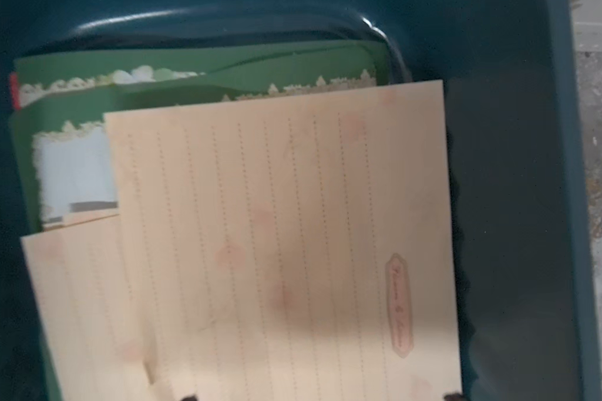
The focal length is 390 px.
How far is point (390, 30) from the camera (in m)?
0.143
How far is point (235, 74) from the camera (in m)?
0.131
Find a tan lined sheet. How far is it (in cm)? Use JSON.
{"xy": [284, 201], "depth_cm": 12.6}
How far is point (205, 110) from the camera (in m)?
0.120
